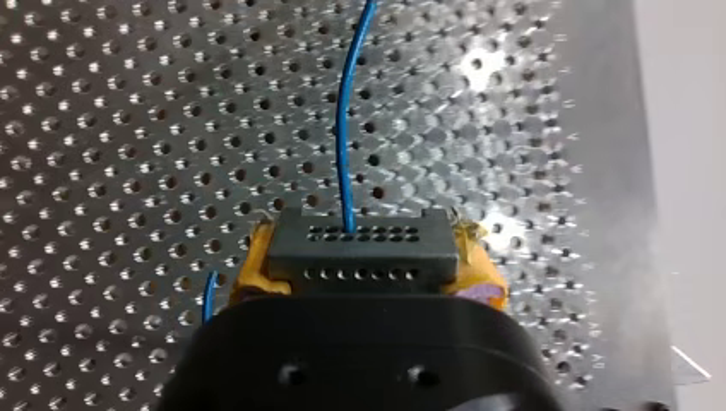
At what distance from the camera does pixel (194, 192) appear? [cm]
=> 30.0 cm
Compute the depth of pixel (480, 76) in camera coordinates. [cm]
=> 31.1 cm
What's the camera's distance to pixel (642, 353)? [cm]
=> 32.3 cm
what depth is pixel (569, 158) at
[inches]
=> 12.5 in
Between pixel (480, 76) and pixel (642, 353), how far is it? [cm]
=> 20.1 cm
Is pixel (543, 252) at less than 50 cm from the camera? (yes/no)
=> Yes
